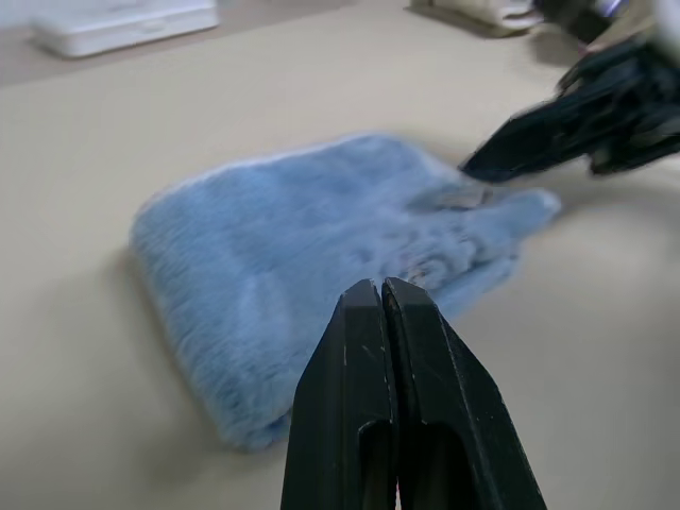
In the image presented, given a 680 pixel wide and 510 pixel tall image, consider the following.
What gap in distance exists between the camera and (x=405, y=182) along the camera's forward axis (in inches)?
8.40

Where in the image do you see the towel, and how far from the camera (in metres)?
(320, 256), 0.168 metres

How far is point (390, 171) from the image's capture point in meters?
0.217

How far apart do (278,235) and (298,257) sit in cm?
1.6

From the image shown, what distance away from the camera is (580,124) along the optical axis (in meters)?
0.189

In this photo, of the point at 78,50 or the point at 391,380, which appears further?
the point at 78,50

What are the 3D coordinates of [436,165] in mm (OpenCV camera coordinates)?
(51, -49, 223)

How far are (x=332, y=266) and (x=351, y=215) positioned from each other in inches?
1.47

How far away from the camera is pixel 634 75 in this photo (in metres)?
0.185

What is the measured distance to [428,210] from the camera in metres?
0.198

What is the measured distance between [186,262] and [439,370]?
0.401 feet

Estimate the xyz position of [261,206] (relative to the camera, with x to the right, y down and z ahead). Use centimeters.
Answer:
(-3.5, -2.2, 18.6)

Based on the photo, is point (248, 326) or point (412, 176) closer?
point (248, 326)

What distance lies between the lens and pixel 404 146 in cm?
22.7

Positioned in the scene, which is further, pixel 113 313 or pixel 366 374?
pixel 113 313

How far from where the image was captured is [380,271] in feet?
0.525

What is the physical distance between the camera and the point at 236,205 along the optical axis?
18.2cm

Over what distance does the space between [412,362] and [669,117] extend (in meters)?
0.203
